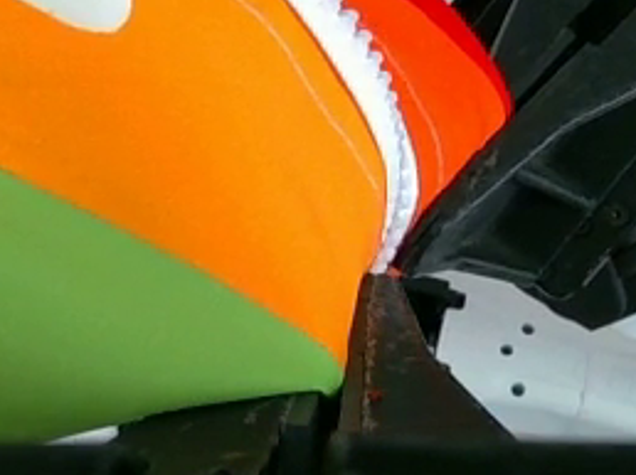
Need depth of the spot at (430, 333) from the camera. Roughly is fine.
51 centimetres
